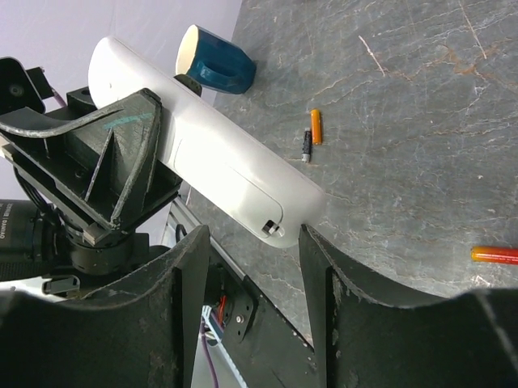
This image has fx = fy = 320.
the orange battery at (316, 113) side relative to gripper (left/right) - Right.
gripper advance to level with the orange battery at (316, 113) - 233 millimeters.
